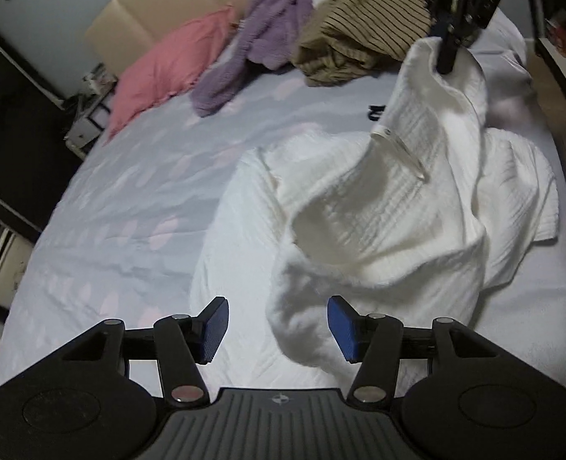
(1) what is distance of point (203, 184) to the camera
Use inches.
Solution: roughly 20.4 inches
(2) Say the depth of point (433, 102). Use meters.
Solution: roughly 0.229 meters
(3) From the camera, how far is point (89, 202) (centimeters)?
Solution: roughly 89.3 centimeters
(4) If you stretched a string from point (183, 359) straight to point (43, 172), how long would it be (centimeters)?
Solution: roughly 252.4 centimeters
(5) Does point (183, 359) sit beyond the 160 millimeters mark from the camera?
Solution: no
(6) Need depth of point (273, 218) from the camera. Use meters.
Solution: roughly 0.258 meters
